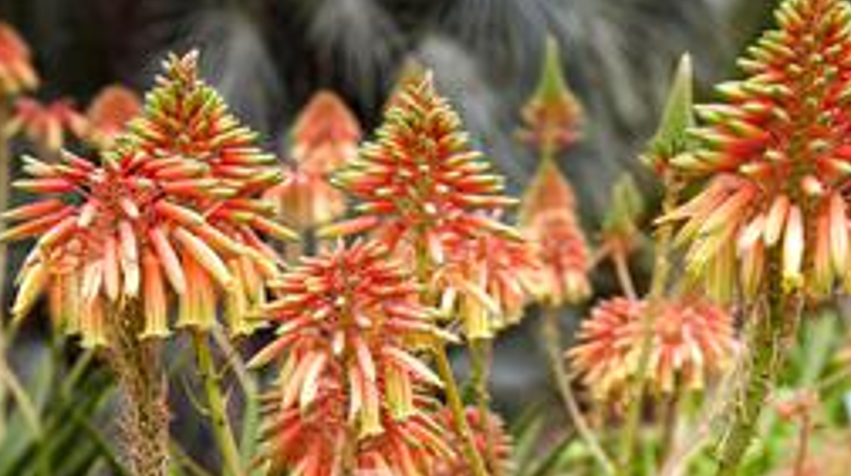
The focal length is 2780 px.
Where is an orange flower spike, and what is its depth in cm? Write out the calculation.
Location: (802, 160)
Endpoints: (754, 295), (849, 5)
Apparent span = √((849 − 754)² + (295 − 5)²) = 305 px
Real span ≈ 14.4 cm
Depth = focal length × real span / apparent span = 2780 × 14.4 / 305 = 131.3 cm
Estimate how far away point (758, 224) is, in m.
1.300
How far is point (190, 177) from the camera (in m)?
1.310
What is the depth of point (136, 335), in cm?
132.0
